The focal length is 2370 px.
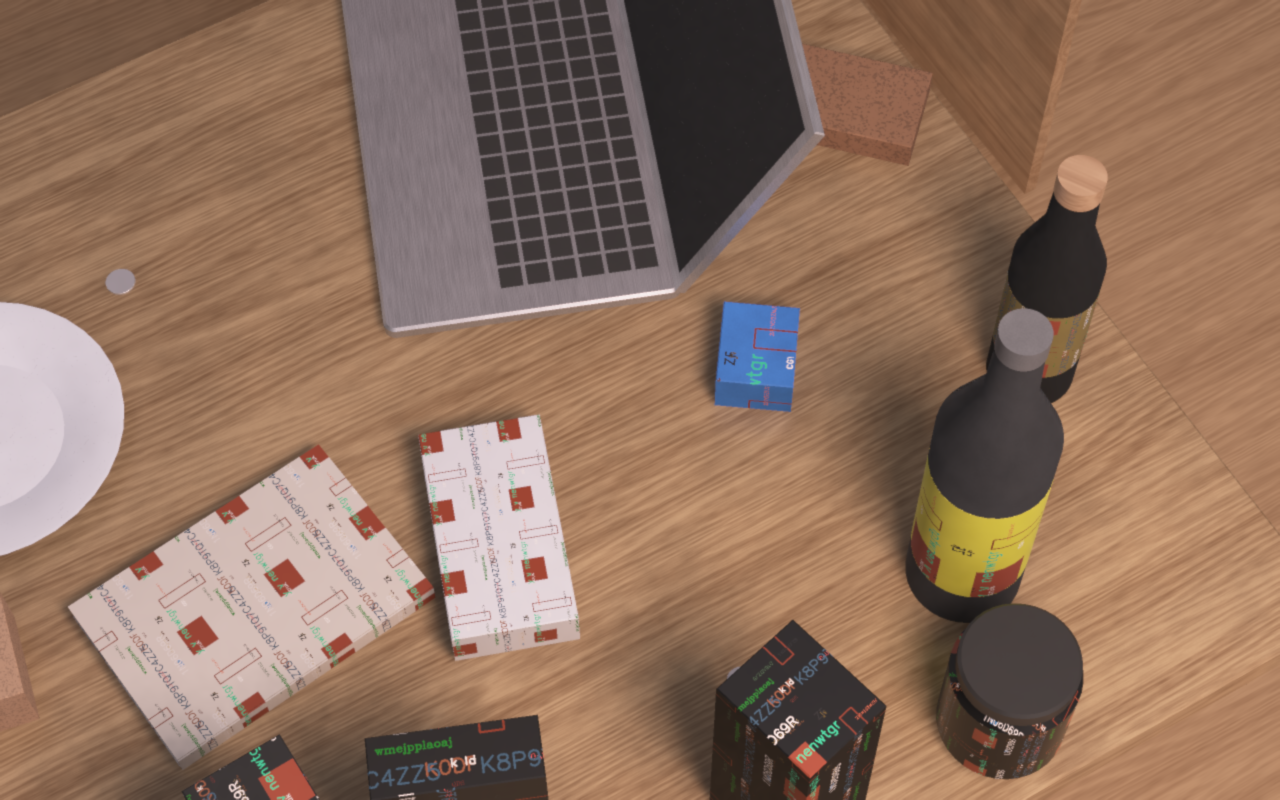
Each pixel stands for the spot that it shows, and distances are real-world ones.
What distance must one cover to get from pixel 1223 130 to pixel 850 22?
2.997 ft

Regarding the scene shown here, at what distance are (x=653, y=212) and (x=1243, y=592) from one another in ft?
1.579

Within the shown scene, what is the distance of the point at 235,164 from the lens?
1.716m

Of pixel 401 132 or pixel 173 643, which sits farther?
pixel 401 132

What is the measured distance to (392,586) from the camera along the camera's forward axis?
153.3 centimetres

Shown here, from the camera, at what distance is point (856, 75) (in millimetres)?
1723

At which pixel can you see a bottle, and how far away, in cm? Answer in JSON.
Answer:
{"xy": [987, 478], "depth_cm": 136.9}

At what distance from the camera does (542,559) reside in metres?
1.522

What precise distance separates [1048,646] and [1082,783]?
2.694 ft

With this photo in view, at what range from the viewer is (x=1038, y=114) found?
2.403m

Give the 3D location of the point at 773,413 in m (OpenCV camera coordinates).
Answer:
(0.091, 0.009, 1.612)

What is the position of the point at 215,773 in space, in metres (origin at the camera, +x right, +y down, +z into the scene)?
(-0.235, 0.206, 1.312)

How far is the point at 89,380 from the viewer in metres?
1.613

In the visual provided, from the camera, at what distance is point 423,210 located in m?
1.681

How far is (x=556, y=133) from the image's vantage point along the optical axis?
1712mm

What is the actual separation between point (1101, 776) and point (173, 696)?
102.0 cm

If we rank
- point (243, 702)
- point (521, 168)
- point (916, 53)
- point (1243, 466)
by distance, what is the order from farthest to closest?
1. point (916, 53)
2. point (1243, 466)
3. point (521, 168)
4. point (243, 702)

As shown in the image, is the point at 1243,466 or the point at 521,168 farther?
the point at 1243,466
